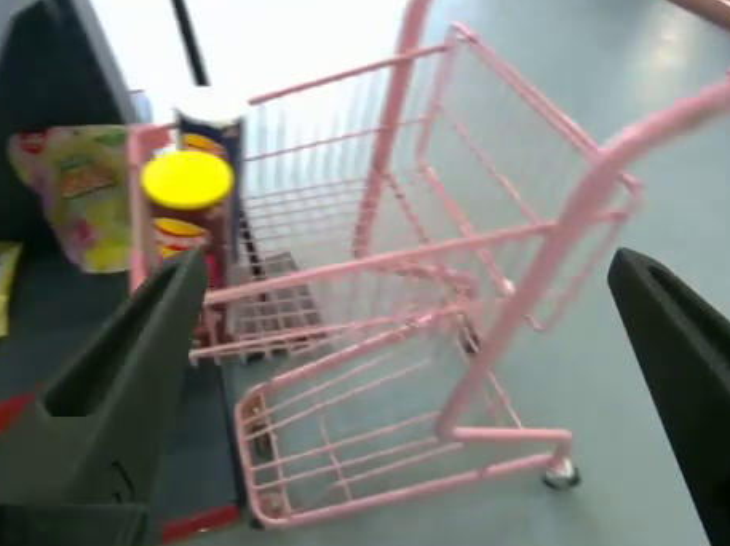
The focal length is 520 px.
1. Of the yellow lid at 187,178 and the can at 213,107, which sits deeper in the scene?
The can
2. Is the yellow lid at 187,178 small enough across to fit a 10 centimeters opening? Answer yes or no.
Yes
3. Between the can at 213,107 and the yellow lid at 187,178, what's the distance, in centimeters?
Approximately 12.2 centimeters
